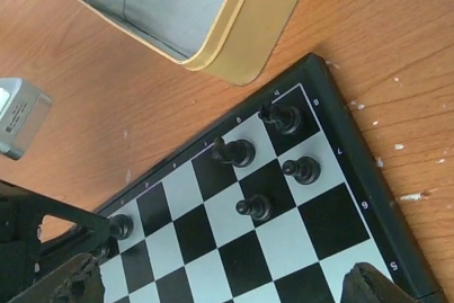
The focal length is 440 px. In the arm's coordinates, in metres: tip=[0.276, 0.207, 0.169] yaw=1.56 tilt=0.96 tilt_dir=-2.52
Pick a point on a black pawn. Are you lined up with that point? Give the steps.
Black pawn: at (304, 169)
Where the gripper would land if it went straight down: (441, 253)
Error right in the picture ≈ -0.057 m
Error up in the picture ≈ 0.044 m
Picture right, in the arm's axes = (cos(yaw), sin(yaw)) = (cos(1.56), sin(1.56)) = (0.011, 1.000)
Picture up, in the arm's axes = (-sin(yaw), cos(yaw)) = (-1.000, 0.011)
Move = error right · picture right + error up · picture up = -0.057 · (0.011, 1.000) + 0.044 · (-1.000, 0.011) = (-0.045, -0.057) m
Goal = tip + move = (0.276, 0.207) + (-0.045, -0.057) = (0.231, 0.150) m
Distance to move = √((-0.045)² + (-0.057)²) = 0.073 m
Lined up (within 0.02 m)? 0.073 ≥ 0.02, so no
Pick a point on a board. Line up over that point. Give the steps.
Board: at (199, 270)
Where the gripper would land if it went straight down: (441, 253)
Error right in the picture ≈ -0.142 m
Error up in the picture ≈ -0.013 m
Picture right, in the arm's axes = (cos(yaw), sin(yaw)) = (cos(1.56), sin(1.56)) = (0.011, 1.000)
Picture up, in the arm's axes = (-sin(yaw), cos(yaw)) = (-1.000, 0.011)
Move = error right · picture right + error up · picture up = -0.142 · (0.011, 1.000) + (-0.013) · (-1.000, 0.011) = (0.011, -0.142) m
Goal = tip + move = (0.276, 0.207) + (0.011, -0.142) = (0.287, 0.065) m
Distance to move = √(0.011² + (-0.142)²) = 0.142 m
Lined up already (within 0.02 m)? 0.142 ≥ 0.02, so no
